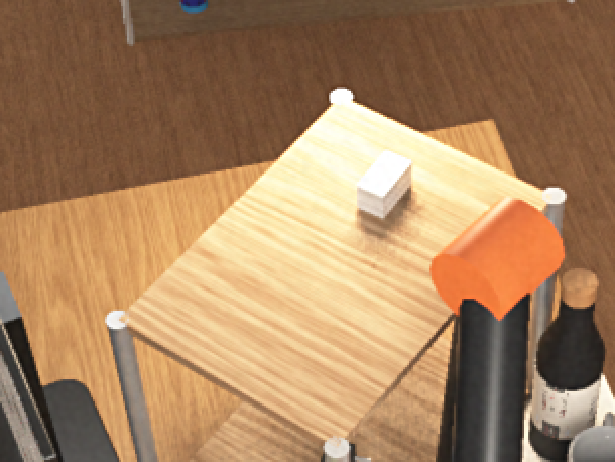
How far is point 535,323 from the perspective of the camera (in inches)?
60.12

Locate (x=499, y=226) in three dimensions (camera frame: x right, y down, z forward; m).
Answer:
(0.127, -0.002, 1.102)

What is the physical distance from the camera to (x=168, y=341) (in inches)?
52.07

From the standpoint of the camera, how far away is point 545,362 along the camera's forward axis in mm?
1467

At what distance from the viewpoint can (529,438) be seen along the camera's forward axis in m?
1.58

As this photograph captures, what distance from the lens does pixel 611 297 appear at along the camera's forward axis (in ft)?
8.90

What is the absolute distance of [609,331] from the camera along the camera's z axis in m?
2.67

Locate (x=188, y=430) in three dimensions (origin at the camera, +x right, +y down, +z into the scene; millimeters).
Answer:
(-117, 197, 1605)

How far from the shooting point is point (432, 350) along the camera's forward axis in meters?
1.64

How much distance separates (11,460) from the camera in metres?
1.58

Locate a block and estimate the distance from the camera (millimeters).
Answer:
(384,184), 1389 millimeters
